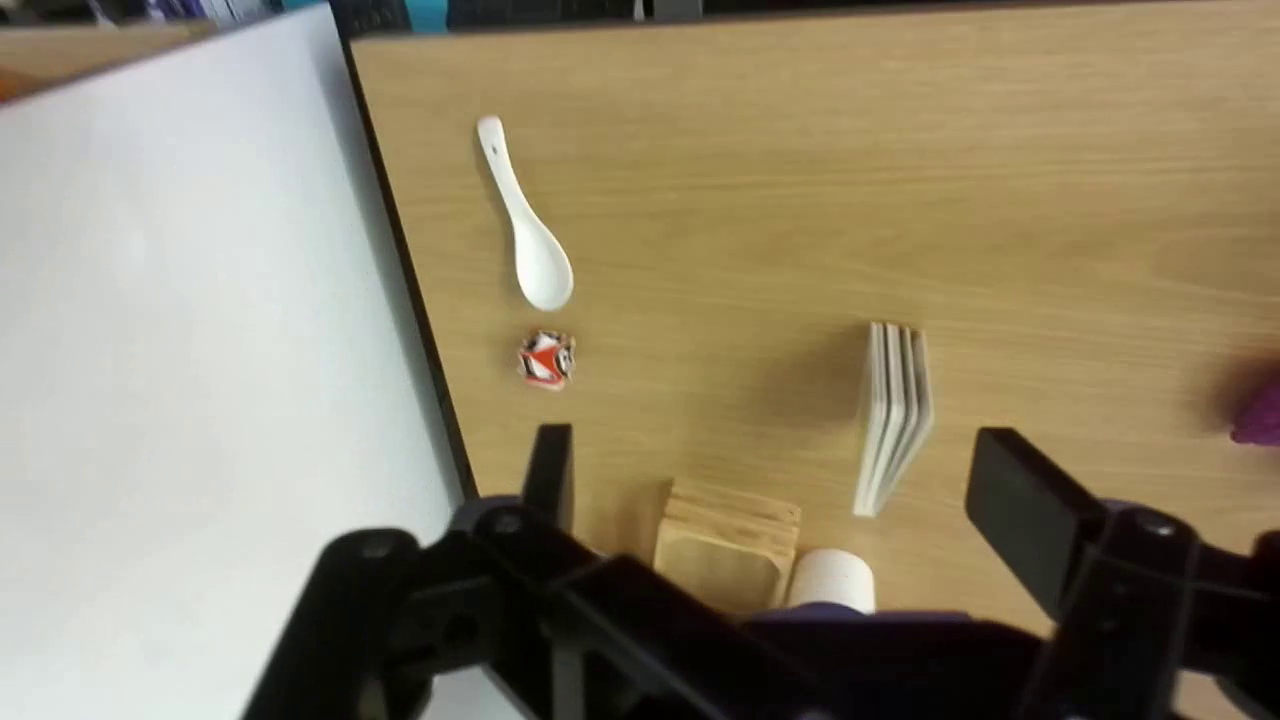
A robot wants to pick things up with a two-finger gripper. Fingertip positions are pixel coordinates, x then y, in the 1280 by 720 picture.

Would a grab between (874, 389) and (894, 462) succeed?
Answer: No

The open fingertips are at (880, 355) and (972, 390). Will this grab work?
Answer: No

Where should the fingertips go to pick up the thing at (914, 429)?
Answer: [[839, 409], [930, 444]]

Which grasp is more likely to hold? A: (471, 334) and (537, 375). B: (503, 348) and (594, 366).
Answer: B

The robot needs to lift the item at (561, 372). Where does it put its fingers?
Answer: [[515, 335], [582, 377]]

